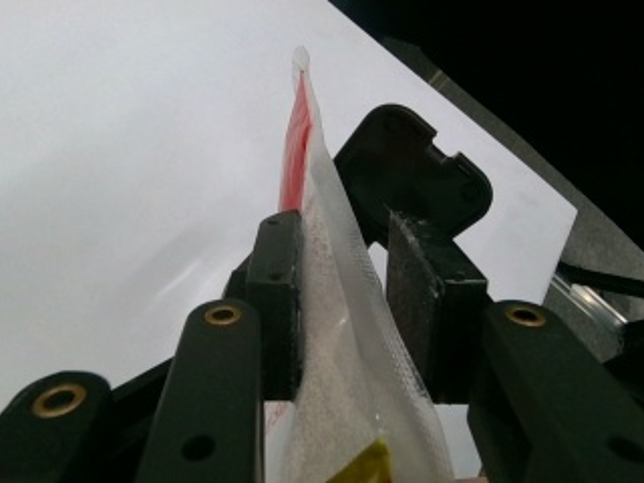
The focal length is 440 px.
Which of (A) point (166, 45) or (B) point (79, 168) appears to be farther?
(A) point (166, 45)

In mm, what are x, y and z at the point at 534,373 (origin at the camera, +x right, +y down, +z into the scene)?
(30, 19, 63)

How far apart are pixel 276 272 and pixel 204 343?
0.81 inches

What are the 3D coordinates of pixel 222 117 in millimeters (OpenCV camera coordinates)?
(-81, -100, 350)

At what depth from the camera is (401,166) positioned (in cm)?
20.8

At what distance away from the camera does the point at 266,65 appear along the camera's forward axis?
38.6cm

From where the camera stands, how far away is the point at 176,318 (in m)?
0.279

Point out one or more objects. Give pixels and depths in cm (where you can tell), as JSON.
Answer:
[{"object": "lid", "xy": [409, 168], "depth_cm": 20.7}, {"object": "pouch", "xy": [318, 202]}]

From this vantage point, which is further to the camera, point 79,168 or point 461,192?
point 79,168

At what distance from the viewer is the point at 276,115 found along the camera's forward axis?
1.215ft

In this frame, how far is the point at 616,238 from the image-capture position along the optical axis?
1418 mm

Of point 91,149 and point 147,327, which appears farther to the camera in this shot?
point 91,149

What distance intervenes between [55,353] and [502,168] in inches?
16.26

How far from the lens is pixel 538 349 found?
2.68 inches

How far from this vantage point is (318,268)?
0.092m

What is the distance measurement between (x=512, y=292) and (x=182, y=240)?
0.283 m

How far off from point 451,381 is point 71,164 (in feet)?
0.971

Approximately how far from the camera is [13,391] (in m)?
0.231
